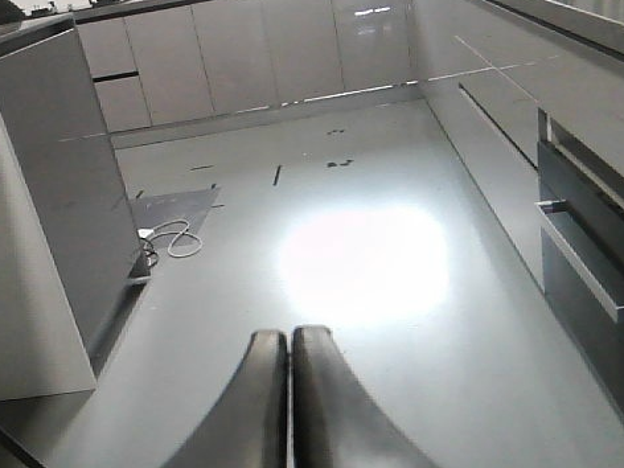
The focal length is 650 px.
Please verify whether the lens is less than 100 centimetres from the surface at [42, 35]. no
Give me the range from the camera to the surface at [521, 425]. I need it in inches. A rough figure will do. Depth: 54 inches.
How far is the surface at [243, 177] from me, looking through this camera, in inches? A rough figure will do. Around 121 inches.
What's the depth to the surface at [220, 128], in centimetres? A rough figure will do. It's 392 centimetres away.
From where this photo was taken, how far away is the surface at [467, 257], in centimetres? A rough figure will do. Estimated at 202 centimetres.
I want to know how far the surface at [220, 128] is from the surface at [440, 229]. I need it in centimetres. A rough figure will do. Roughly 206 centimetres in a straight line.
